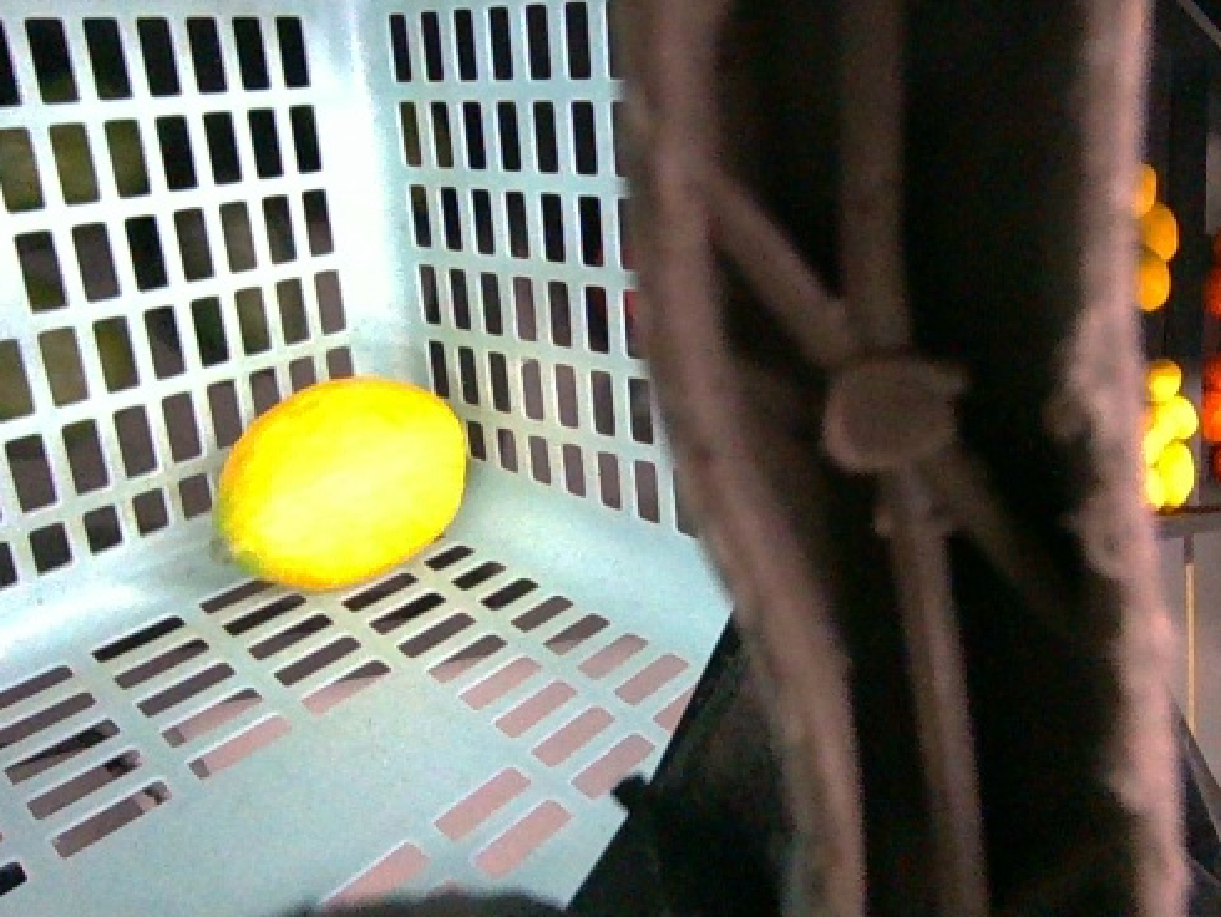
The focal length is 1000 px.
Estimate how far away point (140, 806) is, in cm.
23.5
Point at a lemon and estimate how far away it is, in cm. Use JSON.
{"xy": [345, 479], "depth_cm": 29.9}
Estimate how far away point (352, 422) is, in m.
0.307
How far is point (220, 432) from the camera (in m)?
0.306
